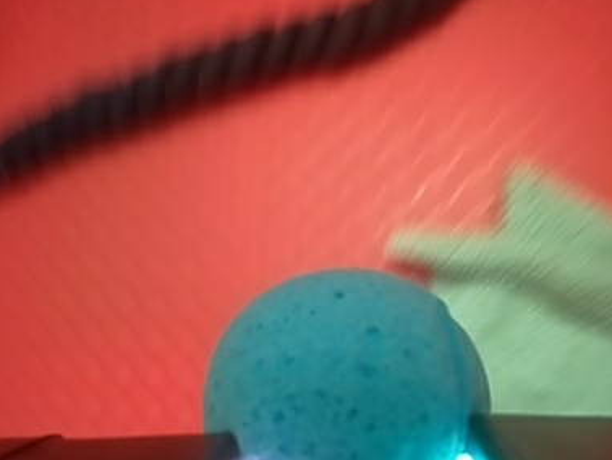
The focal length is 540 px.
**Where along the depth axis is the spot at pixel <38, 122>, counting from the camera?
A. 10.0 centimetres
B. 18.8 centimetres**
B

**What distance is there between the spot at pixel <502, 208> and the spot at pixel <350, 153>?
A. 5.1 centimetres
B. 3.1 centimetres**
A

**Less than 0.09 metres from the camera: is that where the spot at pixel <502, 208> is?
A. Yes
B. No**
B

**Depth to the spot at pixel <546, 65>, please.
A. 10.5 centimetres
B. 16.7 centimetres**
B

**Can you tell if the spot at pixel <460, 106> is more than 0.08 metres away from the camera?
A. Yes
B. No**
A

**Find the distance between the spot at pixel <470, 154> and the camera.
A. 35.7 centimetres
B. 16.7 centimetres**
B

